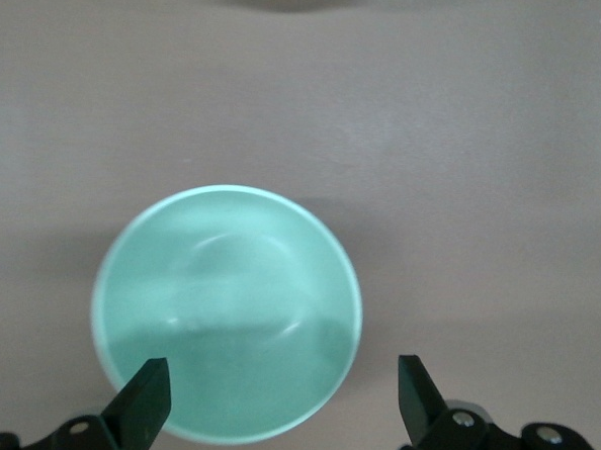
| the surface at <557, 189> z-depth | 235 mm |
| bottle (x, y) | not found |
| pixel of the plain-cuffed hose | not visible |
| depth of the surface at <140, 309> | 218 mm |
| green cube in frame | no |
